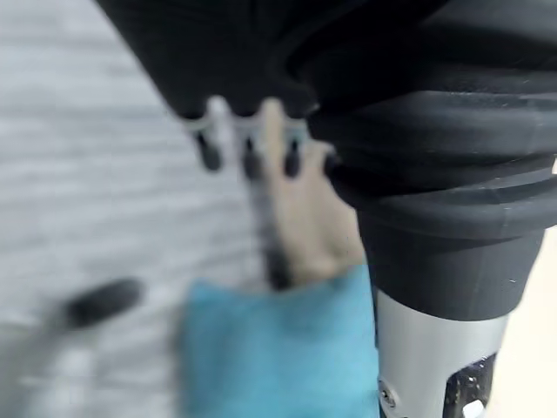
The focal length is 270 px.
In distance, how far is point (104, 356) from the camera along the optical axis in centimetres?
49.2

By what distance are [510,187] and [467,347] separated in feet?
0.186

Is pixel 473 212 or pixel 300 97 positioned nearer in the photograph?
pixel 473 212

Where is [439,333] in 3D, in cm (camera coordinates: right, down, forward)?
(5.3, 3.7, 9.4)

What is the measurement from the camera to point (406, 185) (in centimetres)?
7.3

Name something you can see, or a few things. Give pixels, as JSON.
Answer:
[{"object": "teal cushion", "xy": [278, 347]}]

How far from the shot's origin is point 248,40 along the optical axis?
0.230ft

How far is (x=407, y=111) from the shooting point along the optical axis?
61 mm

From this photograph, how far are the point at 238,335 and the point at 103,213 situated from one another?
37.1cm

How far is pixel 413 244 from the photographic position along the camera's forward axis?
8.4 cm

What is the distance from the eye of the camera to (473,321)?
8.9 cm

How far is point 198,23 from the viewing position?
0.211 feet

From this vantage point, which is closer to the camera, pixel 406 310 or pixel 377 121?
pixel 377 121

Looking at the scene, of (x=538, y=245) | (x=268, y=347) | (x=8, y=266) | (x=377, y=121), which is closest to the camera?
(x=377, y=121)

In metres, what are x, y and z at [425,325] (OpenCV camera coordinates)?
(0.049, 0.035, 0.096)

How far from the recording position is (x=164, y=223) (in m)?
0.594

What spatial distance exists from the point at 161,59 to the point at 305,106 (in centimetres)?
5.2

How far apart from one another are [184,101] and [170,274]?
53.7cm
